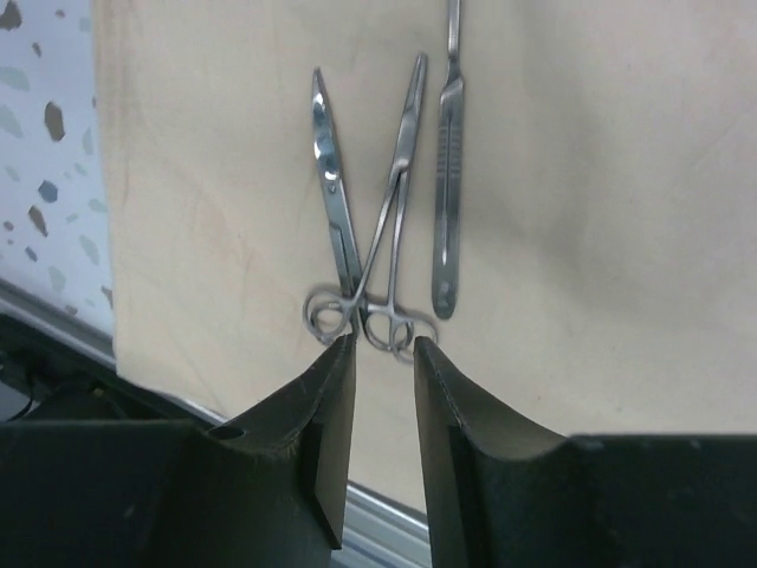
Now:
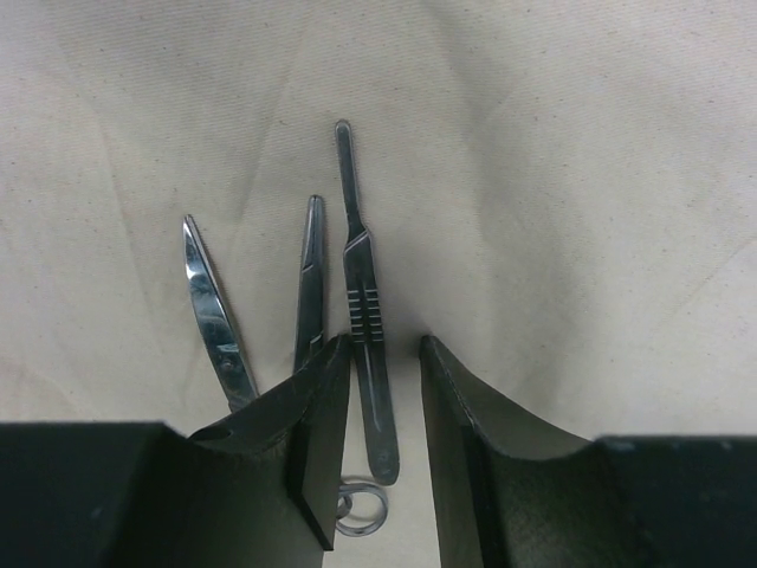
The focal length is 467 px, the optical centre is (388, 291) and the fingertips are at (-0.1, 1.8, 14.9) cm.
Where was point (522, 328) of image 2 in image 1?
[563, 170]
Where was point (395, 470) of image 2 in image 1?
[452, 305]
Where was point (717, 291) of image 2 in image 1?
[733, 146]
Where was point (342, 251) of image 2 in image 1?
[439, 96]
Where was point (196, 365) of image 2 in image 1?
[311, 188]
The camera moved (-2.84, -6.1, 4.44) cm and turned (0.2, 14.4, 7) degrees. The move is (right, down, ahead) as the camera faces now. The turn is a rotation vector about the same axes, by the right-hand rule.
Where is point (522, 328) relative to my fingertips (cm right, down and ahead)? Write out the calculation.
Match in image 1: (563, 170)
Lens distortion: small
With the camera's turn undone = (563, 170) rotated by (-0.2, -14.4, -7) degrees = (424, 166)
Shift in y = 166 - 328 = -162 px
Pixels from centre = 166 - 291 = -125 px
Depth = (focal length · move down - pixels from centre · move ahead) / shift = (467 · (-6.1) - (-125) · 4.44) / (-162) = (-2848.7 - (-555)) / (-162) = -2293.7 / (-162) = 14.2 cm
Right of the camera = (x - centre x) · depth / focal length = (522 - 388) · 14.2 / 467 = 4.1 cm
Down from the camera = (y - centre y) · depth / focal length = (328 - 291) · 14.2 / 467 = 1.1 cm
Offset = (right, down, depth) - fingertips = (4.1, 1.1, 14.2) - (-0.1, 1.8, 14.9) = (4.2, -0.7, -0.7) cm
Is that point where the fingertips would close? maybe
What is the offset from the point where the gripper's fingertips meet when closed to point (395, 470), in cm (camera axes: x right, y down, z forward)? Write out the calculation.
Match in image 1: (452, 305)
Lens distortion: small
With the camera's turn undone = (452, 305) rotated by (-0.2, -14.4, -7) degrees = (336, 306)
Shift in y = 306 - 470 = -164 px
Pixels from centre = 306 - 291 = 15 px
Depth = (focal length · move down - pixels from centre · move ahead) / shift = (467 · (-6.1) - 15 · 4.44) / (-164) = (-2848.7 - 66.6) / (-164) = -2915.3 / (-164) = 17.8 cm
Right of the camera = (x - centre x) · depth / focal length = (395 - 388) · 17.8 / 467 = 0.3 cm
Down from the camera = (y - centre y) · depth / focal length = (470 - 291) · 17.8 / 467 = 6.8 cm
Offset = (right, down, depth) - fingertips = (0.3, 6.8, 17.8) - (-0.1, 1.8, 14.9) = (0.4, 5.0, 2.9) cm
Is that point where the fingertips would close? no
